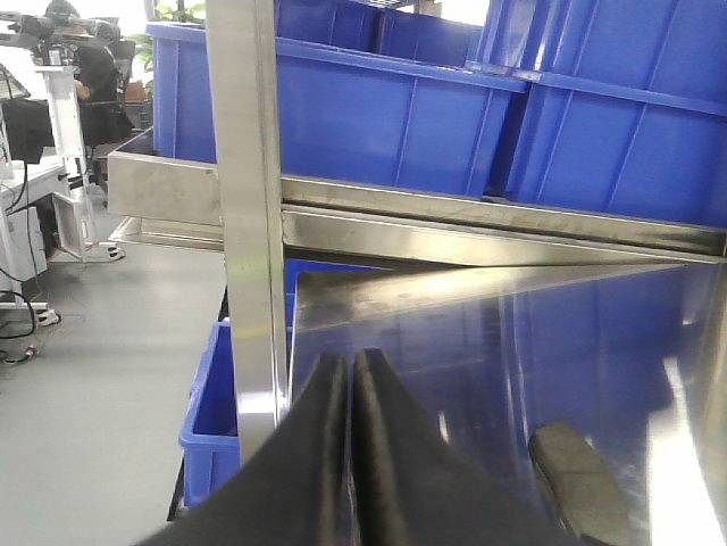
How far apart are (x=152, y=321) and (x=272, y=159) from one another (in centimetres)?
176.7

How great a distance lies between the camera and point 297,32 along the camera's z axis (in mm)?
1351

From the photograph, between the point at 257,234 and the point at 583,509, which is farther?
the point at 257,234

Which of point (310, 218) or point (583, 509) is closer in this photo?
point (583, 509)

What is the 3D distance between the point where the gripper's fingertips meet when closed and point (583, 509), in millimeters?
254

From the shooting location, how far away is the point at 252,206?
0.609 m

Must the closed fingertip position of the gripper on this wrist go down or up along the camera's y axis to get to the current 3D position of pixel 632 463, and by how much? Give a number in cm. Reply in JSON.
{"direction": "down", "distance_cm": 10.5}

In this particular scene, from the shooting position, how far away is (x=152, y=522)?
4.211 ft

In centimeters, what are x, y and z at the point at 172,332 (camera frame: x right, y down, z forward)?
(-65.9, 31.4, 209.4)

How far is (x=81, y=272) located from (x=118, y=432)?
1.286 metres

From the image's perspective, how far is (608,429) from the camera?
1.262 ft

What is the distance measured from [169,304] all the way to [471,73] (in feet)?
6.268

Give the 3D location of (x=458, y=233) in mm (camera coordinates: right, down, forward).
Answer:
(127, -17, 647)

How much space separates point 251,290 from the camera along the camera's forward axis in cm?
64.2

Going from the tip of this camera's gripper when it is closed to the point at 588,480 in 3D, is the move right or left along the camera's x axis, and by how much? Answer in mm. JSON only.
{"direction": "right", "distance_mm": 140}

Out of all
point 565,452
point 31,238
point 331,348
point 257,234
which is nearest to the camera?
point 565,452

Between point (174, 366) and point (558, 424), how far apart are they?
1697mm

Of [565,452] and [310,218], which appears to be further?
[310,218]

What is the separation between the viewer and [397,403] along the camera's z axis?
0.307 ft

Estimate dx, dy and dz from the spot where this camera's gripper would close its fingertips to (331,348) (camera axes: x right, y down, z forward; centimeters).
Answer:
(-1.6, 5.7, 36.4)

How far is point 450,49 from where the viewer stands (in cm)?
133.7

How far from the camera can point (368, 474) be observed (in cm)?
8.7

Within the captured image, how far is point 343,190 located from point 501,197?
245mm

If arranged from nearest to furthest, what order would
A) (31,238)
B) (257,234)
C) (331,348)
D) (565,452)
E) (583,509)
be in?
(583,509) → (565,452) → (331,348) → (257,234) → (31,238)

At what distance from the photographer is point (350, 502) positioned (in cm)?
30.0

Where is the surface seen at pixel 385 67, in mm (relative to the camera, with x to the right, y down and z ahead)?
(44, -218, 677)

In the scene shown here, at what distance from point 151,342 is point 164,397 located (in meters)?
0.358
